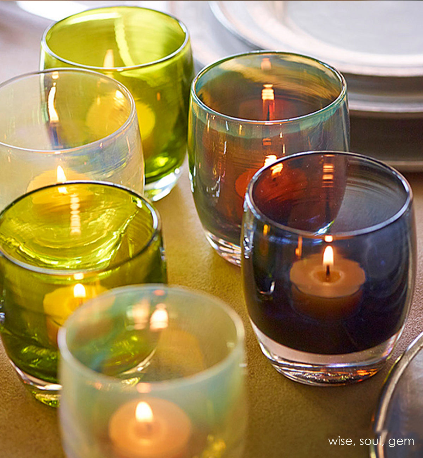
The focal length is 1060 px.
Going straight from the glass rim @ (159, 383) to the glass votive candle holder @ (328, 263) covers 103 millimeters.
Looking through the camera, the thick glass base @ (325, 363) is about 463 millimeters away.
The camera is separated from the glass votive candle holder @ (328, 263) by 442 millimeters.
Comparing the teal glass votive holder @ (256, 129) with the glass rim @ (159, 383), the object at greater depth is the teal glass votive holder.
